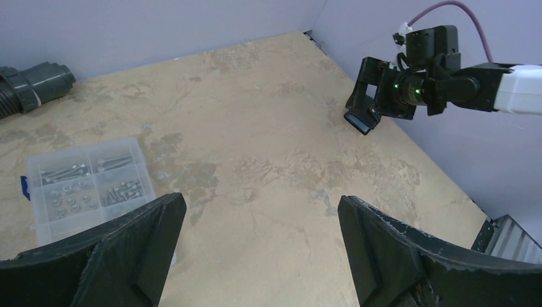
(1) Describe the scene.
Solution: A worn, light wooden tabletop is seen from above, with two black gripper fingers at the bottom edge. A clear compartmented box of small metal parts sits on the left, with a dark ribbed cylindrical object behind it. At the upper right, a black and white robot arm with a cable reaches over the table.
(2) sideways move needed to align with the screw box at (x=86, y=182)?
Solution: left 24.5 centimetres
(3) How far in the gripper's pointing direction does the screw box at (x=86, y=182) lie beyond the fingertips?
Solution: ~13.7 centimetres
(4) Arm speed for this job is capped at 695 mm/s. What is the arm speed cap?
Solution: 695 mm/s
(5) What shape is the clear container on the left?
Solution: Rectangular
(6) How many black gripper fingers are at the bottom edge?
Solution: Two
